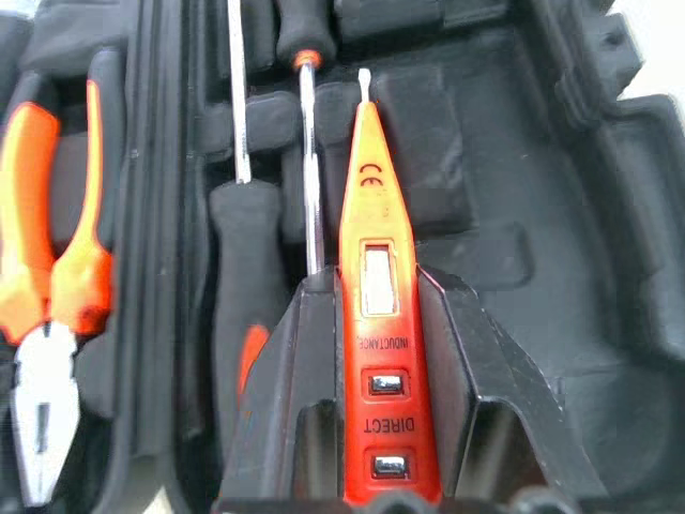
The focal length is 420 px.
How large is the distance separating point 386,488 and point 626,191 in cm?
9.5

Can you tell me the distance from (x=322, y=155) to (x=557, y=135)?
70mm

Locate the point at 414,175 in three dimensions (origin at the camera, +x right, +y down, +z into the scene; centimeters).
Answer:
(2.0, -2.3, 11.7)

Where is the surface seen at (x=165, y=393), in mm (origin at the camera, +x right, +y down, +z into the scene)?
(-46, 35, 110)

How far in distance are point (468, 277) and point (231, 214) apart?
0.07m

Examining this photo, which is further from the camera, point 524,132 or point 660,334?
point 524,132

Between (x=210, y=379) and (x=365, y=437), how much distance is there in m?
0.06

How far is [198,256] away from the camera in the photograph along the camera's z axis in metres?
0.12

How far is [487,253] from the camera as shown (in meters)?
0.12

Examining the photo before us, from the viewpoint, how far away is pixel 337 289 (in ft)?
0.27

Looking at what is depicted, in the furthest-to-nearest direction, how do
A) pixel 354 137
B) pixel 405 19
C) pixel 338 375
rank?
1. pixel 405 19
2. pixel 354 137
3. pixel 338 375

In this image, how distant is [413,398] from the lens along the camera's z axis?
78mm

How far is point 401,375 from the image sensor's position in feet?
0.26

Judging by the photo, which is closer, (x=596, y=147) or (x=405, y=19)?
(x=596, y=147)

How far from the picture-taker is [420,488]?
72 millimetres

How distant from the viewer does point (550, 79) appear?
12.7 centimetres

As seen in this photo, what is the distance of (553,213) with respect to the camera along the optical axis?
0.396 feet

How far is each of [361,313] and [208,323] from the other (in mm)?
54

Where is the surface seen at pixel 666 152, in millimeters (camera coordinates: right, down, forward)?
(81, -27, 103)

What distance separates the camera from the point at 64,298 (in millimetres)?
126

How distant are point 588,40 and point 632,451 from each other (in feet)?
0.35

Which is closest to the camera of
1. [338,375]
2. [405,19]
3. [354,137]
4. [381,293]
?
[338,375]
